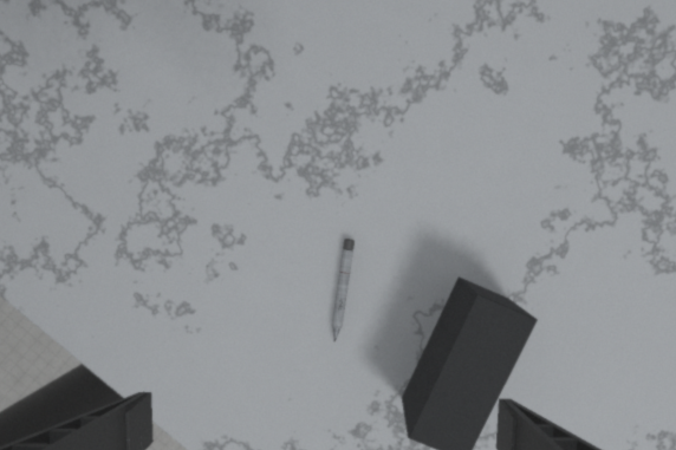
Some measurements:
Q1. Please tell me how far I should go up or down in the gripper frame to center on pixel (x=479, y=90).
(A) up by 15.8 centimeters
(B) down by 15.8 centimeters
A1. A

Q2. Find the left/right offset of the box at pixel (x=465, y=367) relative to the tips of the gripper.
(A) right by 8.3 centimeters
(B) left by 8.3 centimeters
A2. A

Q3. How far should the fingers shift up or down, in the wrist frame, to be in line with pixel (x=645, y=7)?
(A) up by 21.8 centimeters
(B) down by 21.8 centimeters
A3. A

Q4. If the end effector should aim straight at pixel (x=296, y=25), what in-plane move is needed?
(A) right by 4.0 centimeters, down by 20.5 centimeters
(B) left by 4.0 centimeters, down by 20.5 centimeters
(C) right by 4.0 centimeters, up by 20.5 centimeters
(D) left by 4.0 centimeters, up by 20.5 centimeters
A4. D

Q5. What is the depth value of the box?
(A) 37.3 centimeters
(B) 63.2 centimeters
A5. A

